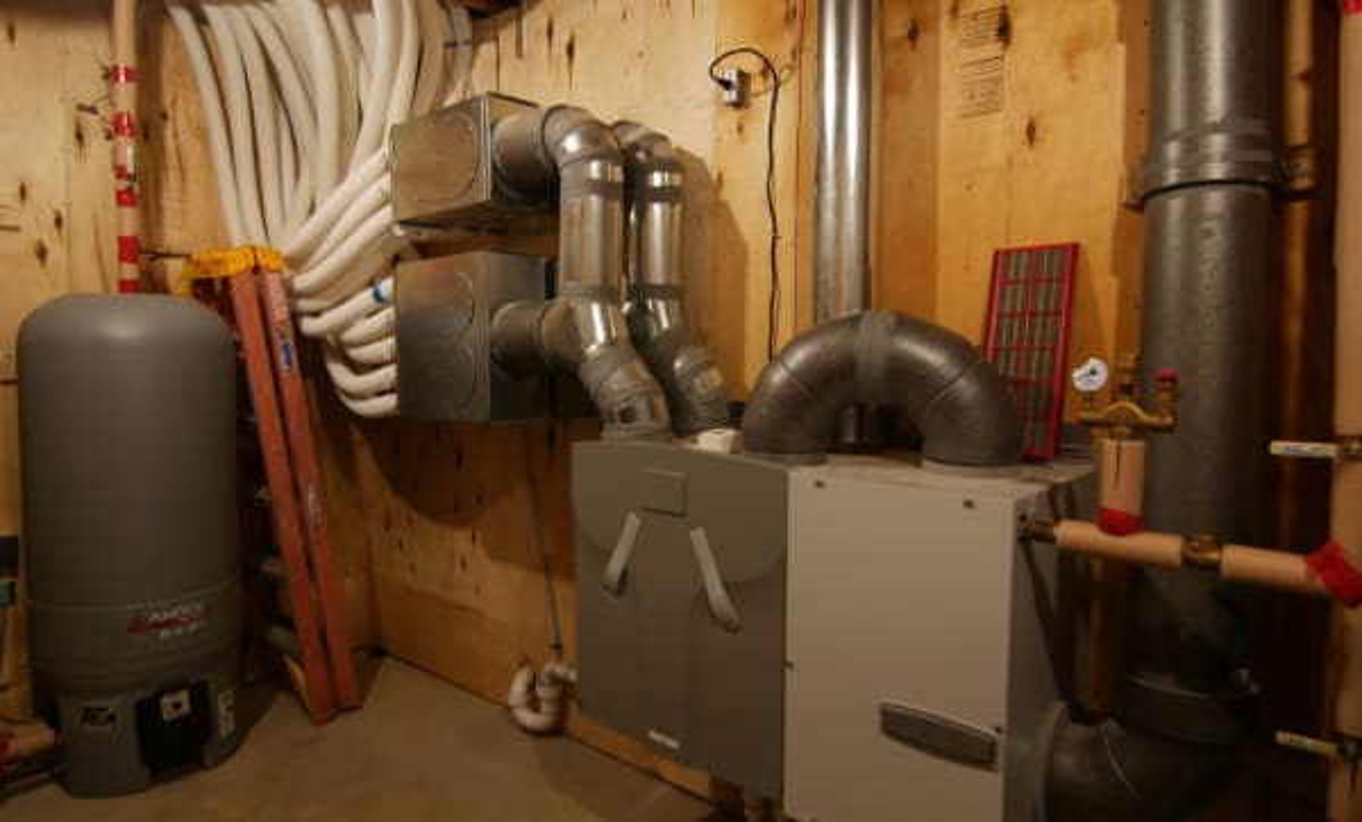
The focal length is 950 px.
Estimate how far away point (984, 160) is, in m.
1.672
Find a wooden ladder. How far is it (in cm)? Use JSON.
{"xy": [287, 471], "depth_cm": 245.2}
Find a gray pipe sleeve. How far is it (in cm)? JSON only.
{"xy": [579, 266], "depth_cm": 184.2}
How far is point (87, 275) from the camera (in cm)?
251.2
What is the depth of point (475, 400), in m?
2.089
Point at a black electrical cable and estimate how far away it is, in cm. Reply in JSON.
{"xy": [770, 180], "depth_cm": 192.7}
